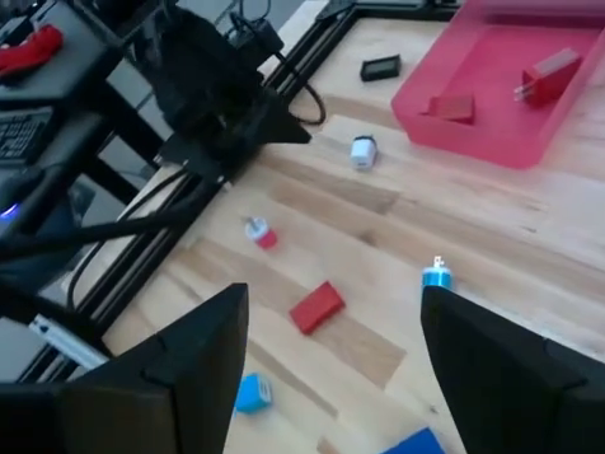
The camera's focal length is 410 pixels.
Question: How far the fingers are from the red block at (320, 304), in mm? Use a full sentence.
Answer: Measured from the fingertips, the red block at (320, 304) is 382mm away.

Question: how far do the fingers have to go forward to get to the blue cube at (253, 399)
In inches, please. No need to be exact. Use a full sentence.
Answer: Moving straight along its axis, the tool tip reaches the level of the blue cube at (253, 399) after 10in.

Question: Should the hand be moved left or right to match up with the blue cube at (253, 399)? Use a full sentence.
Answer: In the photo, the blue cube at (253, 399) is found to the left of the gripper.

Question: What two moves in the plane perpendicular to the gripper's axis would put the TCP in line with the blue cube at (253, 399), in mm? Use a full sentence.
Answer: The alignment correction needed for the blue cube at (253, 399) in the gripper frame is 59mm to the left and 271mm down.

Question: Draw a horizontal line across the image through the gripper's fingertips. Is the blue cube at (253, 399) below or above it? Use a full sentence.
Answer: In the image, the blue cube at (253, 399) is below the gripper's fingertips.

